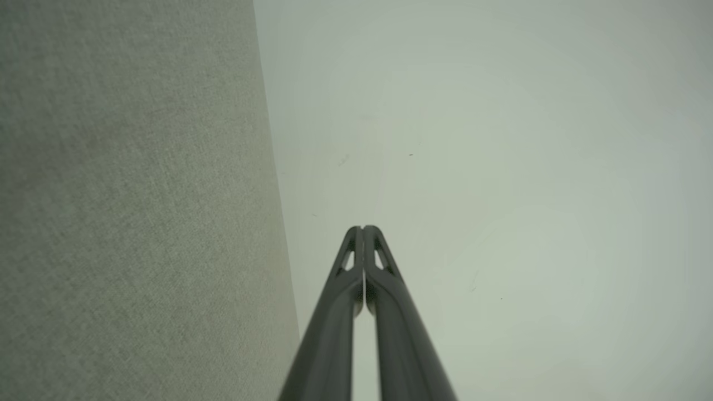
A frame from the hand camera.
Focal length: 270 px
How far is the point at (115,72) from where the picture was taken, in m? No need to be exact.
0.13m

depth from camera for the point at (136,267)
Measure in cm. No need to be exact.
14cm

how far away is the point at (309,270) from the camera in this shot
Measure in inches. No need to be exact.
33in

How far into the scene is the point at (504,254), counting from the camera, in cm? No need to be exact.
76cm

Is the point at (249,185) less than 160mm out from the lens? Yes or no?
no

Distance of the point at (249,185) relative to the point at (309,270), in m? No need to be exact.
0.61m

